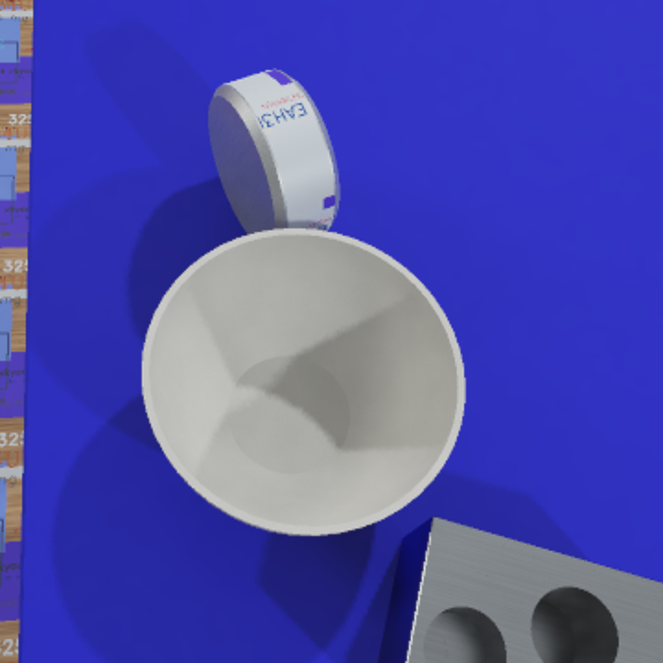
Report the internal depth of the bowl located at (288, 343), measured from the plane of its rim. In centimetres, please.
About 6 cm.
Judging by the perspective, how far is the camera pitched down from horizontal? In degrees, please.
About 64°.
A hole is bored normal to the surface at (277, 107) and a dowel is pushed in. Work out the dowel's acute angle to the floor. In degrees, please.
About 88°.
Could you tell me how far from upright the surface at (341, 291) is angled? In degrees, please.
About 31°.
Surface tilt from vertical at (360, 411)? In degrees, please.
About 46°.
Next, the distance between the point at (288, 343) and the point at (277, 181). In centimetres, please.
About 8 cm.
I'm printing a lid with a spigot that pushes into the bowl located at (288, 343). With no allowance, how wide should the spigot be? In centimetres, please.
About 13 cm.
